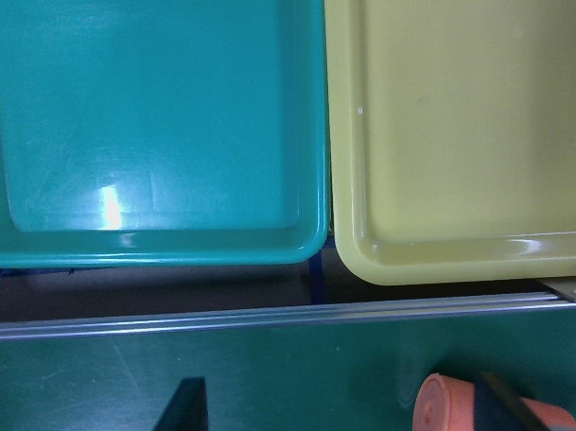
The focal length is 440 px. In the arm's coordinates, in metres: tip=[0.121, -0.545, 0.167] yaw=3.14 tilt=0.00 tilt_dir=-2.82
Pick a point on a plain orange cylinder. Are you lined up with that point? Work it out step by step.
Plain orange cylinder: at (442, 421)
Where the gripper would land: (320, 278)
Error right in the picture ≈ 0.059 m
Error up in the picture ≈ -0.054 m
Picture right, in the arm's axes = (cos(yaw), sin(yaw)) = (cos(3.14), sin(3.14)) = (-1.000, 0.002)
Picture up, in the arm's axes = (-sin(yaw), cos(yaw)) = (-0.002, -1.000)
Move = error right × picture right + error up × picture up = 0.059 × (-1.000, 0.002) + (-0.054) × (-0.002, -1.000) = (-0.059, 0.054) m
Target = tip + move = (0.121, -0.545) + (-0.059, 0.054) = (0.062, -0.491) m
Length of the move = √((-0.059)² + 0.054²) = 0.080 m
Lined up (within 0.02 m)? 0.080 ≥ 0.02, so no
